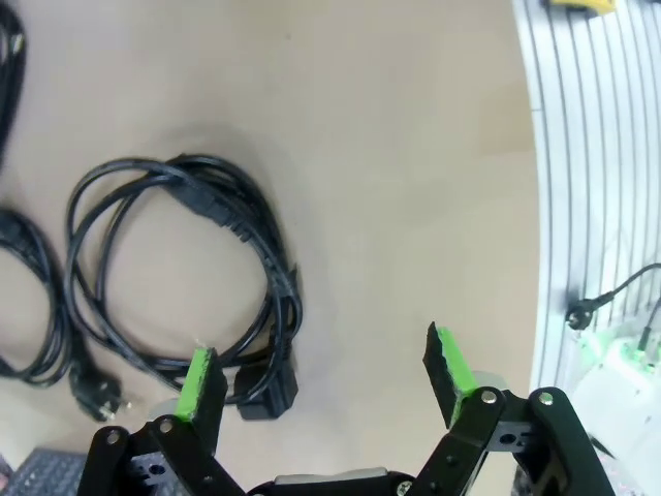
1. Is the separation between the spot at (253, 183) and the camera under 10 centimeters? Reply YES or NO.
NO.
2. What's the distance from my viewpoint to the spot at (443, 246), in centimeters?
22.7 centimeters.
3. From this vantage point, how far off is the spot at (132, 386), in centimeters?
24.9 centimeters.
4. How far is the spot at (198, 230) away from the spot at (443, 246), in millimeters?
151 millimeters.
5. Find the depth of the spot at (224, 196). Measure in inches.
7.4 inches.
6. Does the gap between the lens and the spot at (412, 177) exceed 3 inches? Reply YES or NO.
YES.
